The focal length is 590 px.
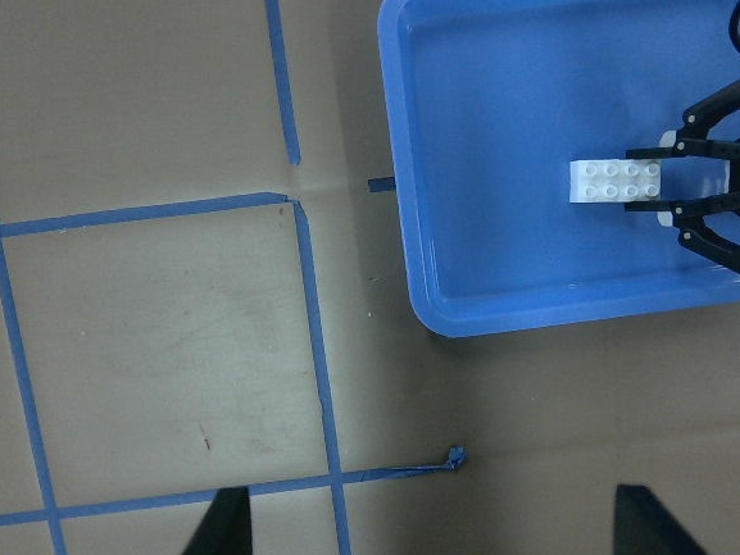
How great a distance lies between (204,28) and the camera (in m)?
0.454

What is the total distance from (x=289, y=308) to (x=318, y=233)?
0.065 m

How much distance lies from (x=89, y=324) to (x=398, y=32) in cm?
33.1

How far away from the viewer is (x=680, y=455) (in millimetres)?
499

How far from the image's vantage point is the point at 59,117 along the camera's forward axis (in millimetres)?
463

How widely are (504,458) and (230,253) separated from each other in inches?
11.20

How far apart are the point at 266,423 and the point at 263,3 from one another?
0.331 metres

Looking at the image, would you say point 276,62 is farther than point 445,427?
No

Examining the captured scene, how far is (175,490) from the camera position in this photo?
505 millimetres

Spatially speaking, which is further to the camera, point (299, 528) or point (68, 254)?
point (299, 528)

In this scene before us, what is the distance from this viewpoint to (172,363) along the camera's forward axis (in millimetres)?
490

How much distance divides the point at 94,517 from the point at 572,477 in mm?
407

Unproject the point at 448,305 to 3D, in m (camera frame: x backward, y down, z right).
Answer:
(-0.476, 0.023, 0.063)

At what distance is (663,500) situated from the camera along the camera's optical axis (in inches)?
19.89

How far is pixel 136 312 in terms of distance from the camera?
48.4 cm

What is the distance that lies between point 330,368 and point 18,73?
1.080 ft

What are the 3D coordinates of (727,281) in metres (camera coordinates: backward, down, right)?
(-0.453, 0.003, 0.278)

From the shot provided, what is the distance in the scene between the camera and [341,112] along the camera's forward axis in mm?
462

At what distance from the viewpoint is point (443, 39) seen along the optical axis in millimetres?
453

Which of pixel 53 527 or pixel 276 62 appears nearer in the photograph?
pixel 276 62

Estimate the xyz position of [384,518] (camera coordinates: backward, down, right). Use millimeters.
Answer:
(-508, 206, 12)
